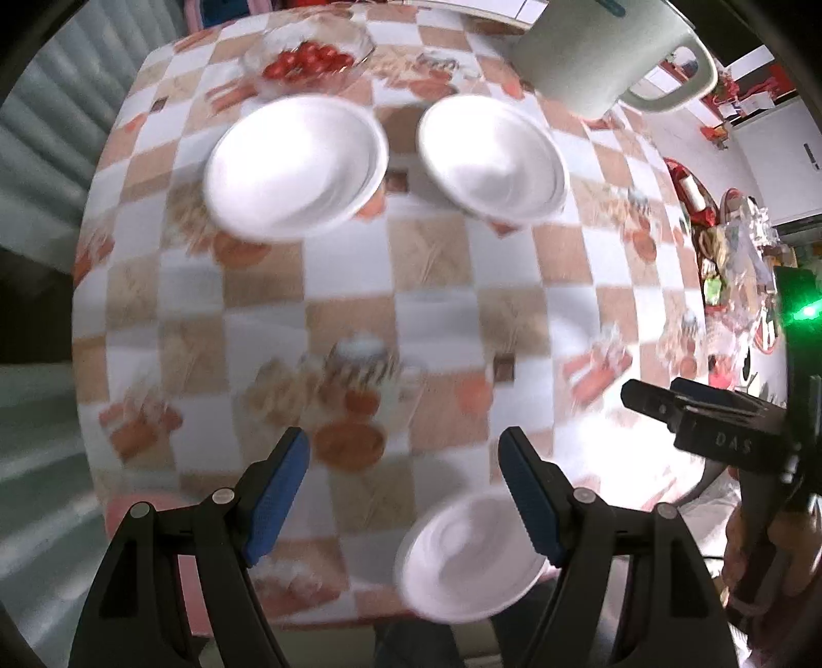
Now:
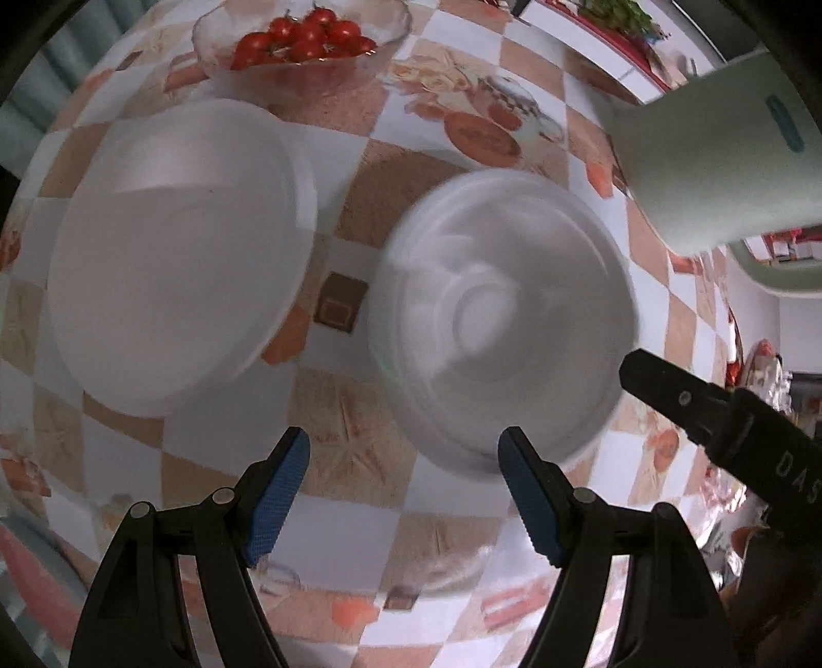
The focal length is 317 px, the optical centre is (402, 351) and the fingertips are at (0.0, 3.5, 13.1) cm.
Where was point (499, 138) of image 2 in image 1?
[443, 87]
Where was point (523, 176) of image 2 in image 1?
[465, 96]
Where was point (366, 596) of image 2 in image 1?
[477, 371]
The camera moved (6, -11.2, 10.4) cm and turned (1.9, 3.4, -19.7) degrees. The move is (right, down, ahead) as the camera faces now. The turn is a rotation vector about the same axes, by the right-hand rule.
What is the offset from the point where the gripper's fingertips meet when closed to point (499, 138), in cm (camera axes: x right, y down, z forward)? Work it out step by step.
Same point in image 1: (443, 87)
Lens distortion: too large to triangulate
Estimated depth ≈ 17.2 cm
Right of the camera ≈ 6.5 cm
Down from the camera ≈ -14.4 cm
Offset = (right, down, depth) − fingertips = (6.5, -14.4, 17.2) − (0.0, 3.5, 13.1) = (6.5, -17.9, 4.1) cm
If I closed now, would that point be between the fingertips? no
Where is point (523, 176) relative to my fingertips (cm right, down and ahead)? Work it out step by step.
Same point in image 1: (465, 96)
Lens distortion: too large to triangulate
Estimated depth ≈ 12.2 cm
Right of the camera ≈ 5.6 cm
Down from the camera ≈ -8.0 cm
Offset = (right, down, depth) − fingertips = (5.6, -8.0, 12.2) − (0.0, 3.5, 13.1) = (5.6, -11.5, -0.9) cm
If I closed now, would that point be between the fingertips? no
